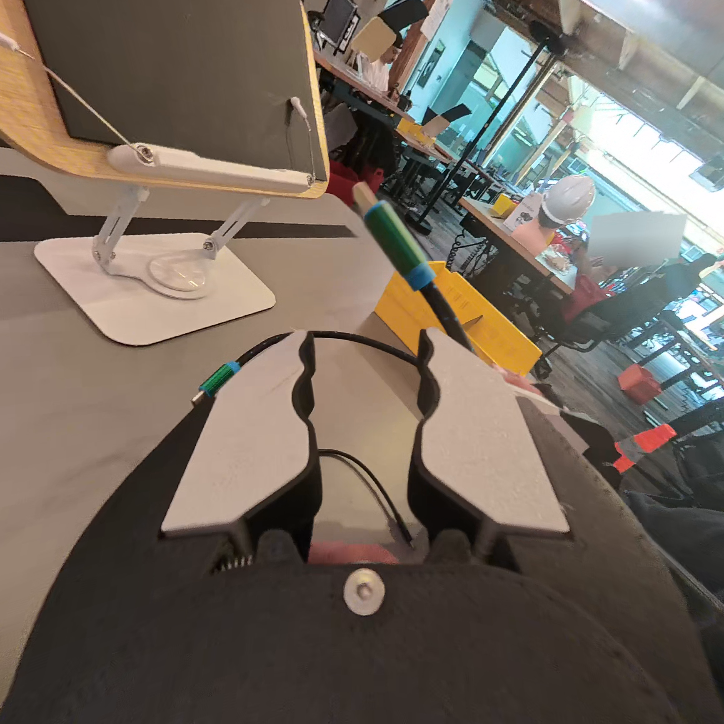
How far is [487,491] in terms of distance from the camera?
0.07 metres

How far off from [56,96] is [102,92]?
0.03m

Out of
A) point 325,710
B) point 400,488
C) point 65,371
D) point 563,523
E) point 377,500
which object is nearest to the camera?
point 325,710

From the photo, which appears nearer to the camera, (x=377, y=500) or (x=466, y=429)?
(x=466, y=429)

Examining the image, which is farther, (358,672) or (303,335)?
(303,335)

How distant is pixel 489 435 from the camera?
79 millimetres

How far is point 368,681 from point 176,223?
23.49 inches

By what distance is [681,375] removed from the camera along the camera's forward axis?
4.13m

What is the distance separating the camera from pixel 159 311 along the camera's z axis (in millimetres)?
379

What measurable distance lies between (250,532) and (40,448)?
11.18 inches

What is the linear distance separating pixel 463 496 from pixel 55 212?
1.793 feet

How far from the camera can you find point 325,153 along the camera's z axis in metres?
0.44

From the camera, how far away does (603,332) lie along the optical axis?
244.1 cm

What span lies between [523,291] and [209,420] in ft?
11.68

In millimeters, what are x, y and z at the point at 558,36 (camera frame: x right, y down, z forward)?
(1667, -2756, 2790)

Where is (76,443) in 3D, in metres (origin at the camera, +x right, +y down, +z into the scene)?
(-0.220, 0.062, 0.262)

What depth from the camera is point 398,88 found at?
3.89m

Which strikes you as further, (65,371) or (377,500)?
(377,500)

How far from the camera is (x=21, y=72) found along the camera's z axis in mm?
199

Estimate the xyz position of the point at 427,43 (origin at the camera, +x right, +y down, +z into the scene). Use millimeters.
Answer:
(742, -3606, 3743)

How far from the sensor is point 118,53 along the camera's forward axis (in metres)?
0.24

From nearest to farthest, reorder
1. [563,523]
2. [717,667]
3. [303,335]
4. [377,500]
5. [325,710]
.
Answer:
[325,710]
[563,523]
[303,335]
[717,667]
[377,500]

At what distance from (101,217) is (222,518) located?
52.7cm
